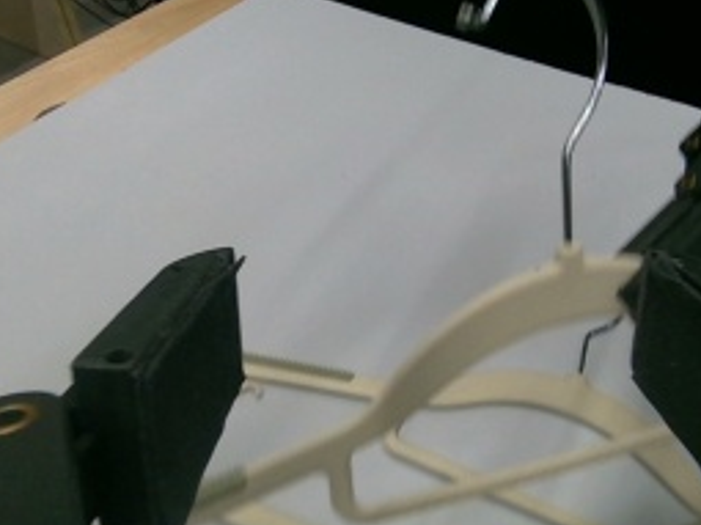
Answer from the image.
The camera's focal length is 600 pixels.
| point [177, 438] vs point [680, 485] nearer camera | point [177, 438] |
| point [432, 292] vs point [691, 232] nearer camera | point [691, 232] |
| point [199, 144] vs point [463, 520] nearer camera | point [463, 520] |
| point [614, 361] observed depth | 299 mm |
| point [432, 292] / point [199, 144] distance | 201 mm |
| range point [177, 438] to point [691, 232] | 164 mm |
